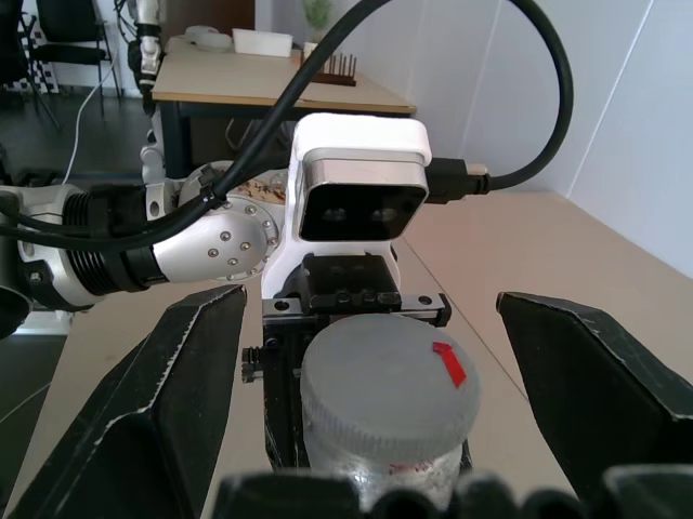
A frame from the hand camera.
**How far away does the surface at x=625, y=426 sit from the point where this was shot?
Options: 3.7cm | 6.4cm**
6.4cm

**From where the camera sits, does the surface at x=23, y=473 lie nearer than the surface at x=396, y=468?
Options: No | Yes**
No

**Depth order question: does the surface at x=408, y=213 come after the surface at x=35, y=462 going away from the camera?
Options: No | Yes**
No

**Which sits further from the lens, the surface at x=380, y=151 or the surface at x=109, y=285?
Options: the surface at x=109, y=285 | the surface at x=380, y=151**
the surface at x=109, y=285

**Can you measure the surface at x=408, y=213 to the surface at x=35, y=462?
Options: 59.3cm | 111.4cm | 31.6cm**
31.6cm

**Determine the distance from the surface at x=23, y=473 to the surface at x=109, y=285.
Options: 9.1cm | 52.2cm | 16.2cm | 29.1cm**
16.2cm

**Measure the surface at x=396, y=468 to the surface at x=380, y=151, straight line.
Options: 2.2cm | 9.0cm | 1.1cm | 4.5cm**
9.0cm

